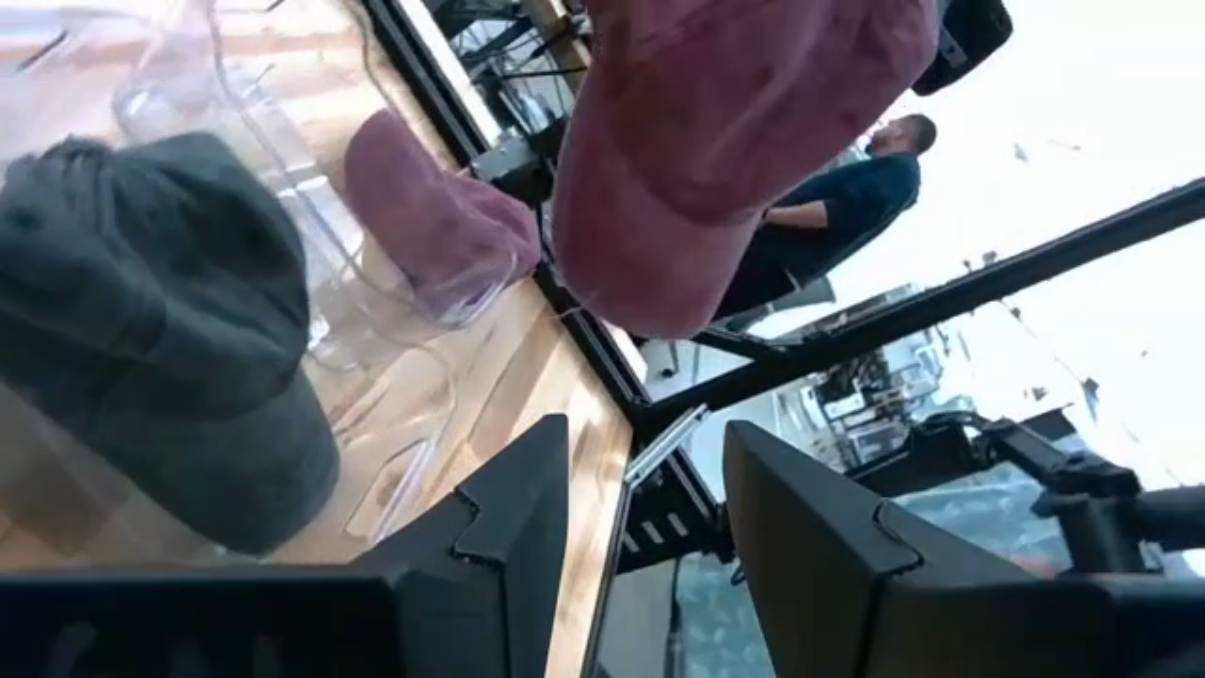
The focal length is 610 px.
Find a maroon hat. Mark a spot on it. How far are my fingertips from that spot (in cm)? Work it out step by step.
Where the fingertips would meet: pixel (663, 451), depth ≈ 11.0 cm
Maroon hat: pixel (449, 226), depth ≈ 56.2 cm
Ahead = object depth - fingertip depth = 56.2 - 11.0 = 45.2 cm
Right of the fingertips ≈ -15.6 cm
Down from the fingertips ≈ -12.8 cm
Distance = sqrt(ahead^2 + right^2 + down^2) = sqrt(45.2^2 + (-15.6)^2 + (-12.8)^2) = 49.5 cm
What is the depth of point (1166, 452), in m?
3.487
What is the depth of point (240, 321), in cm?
28.7
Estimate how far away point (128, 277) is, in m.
0.216
